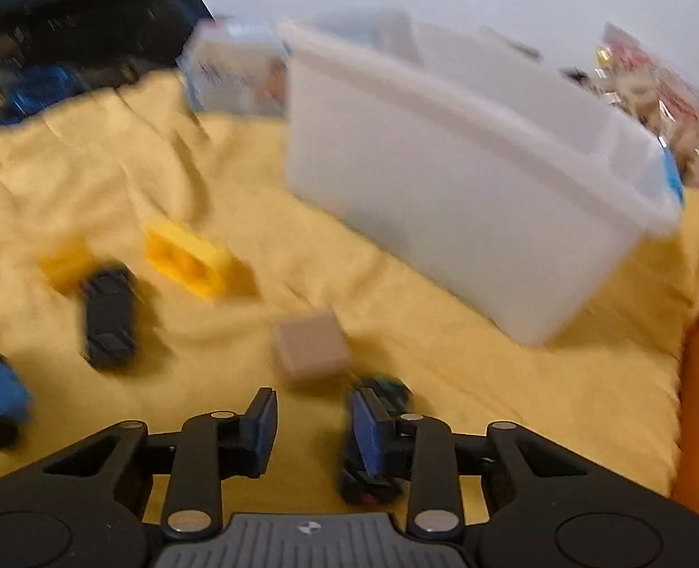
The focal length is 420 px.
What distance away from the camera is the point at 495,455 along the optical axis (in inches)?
3.17

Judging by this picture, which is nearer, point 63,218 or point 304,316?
point 304,316

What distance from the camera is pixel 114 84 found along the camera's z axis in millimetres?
753

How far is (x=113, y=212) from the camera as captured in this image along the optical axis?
25.5 centimetres

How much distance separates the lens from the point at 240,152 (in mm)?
349

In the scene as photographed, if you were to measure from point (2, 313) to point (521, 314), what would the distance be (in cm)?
32.1

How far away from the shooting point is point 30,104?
0.628 m

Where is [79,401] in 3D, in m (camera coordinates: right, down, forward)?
(-0.127, 0.055, 0.165)

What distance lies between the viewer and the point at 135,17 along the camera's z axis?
763 millimetres

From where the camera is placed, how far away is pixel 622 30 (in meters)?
0.470

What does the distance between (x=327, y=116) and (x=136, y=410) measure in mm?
213

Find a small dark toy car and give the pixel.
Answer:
(381, 392)

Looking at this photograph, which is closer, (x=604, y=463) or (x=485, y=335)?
(x=604, y=463)

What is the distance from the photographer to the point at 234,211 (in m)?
0.297

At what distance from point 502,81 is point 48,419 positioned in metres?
0.404

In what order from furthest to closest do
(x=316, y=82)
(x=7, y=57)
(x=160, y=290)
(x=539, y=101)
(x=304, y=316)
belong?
(x=7, y=57) > (x=539, y=101) > (x=316, y=82) > (x=160, y=290) > (x=304, y=316)

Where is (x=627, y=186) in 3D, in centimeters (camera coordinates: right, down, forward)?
(13.6, -4.9, 17.0)

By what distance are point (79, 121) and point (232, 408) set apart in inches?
13.47
